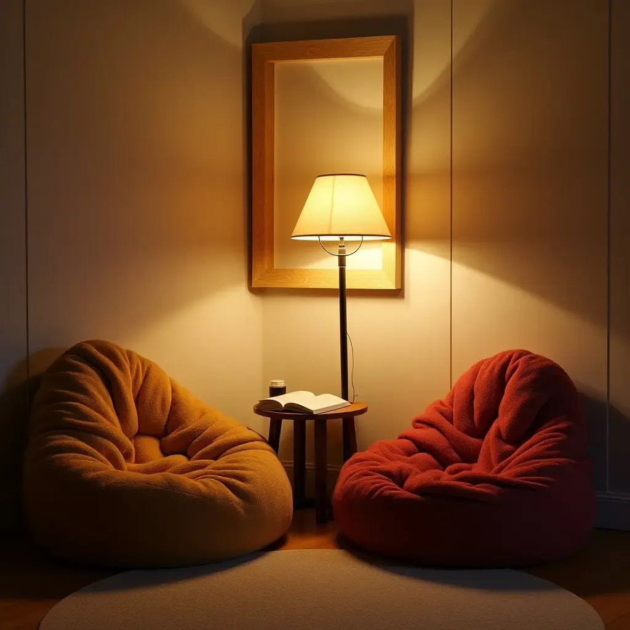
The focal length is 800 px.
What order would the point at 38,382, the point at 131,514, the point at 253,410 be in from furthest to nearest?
the point at 253,410, the point at 38,382, the point at 131,514

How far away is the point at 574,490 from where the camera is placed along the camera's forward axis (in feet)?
8.96

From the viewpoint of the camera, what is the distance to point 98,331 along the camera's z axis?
3176 millimetres

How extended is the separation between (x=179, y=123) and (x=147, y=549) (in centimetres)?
183

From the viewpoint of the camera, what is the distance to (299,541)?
2.96 meters

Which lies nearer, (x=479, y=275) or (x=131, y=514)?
(x=131, y=514)

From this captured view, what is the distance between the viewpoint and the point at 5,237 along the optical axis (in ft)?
9.34

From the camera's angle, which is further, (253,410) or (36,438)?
(253,410)

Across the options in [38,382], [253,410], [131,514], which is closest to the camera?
[131,514]

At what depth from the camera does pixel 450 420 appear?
3275 mm

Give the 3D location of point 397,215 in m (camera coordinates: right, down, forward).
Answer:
(0.36, -0.44, 3.54)

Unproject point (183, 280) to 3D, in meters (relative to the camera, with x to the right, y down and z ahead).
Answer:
(-0.57, -0.15, 3.52)

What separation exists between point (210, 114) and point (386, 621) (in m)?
2.33

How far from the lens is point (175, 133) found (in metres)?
3.45

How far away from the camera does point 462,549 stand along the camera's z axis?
2.56m

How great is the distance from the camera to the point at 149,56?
3.33 m

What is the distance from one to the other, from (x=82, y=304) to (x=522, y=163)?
6.13ft

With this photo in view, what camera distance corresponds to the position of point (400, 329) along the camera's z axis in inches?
141

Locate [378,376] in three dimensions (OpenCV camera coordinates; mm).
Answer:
(286, 280, 3646)

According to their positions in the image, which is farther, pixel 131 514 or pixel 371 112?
pixel 371 112

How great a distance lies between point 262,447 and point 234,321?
0.82m

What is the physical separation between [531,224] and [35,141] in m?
1.97

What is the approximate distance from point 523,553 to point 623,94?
70.8 inches
